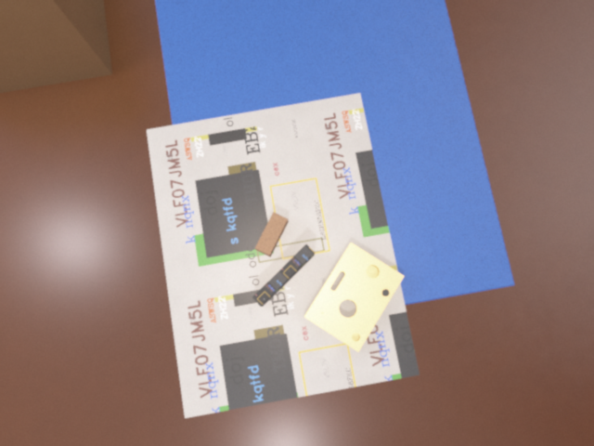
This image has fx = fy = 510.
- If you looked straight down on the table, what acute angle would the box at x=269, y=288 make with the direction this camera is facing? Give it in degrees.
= 48
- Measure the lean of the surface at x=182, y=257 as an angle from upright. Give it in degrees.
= 90
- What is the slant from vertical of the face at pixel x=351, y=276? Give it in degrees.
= 90
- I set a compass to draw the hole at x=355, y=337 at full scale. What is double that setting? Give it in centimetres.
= 1.5
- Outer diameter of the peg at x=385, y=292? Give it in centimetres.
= 1.4
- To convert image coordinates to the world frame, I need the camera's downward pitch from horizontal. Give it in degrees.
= 80
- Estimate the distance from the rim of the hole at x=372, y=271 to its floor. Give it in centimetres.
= 1.6
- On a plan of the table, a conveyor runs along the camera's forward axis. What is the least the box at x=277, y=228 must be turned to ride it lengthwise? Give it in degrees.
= 29
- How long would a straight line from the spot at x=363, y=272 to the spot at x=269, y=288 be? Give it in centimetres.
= 18.0
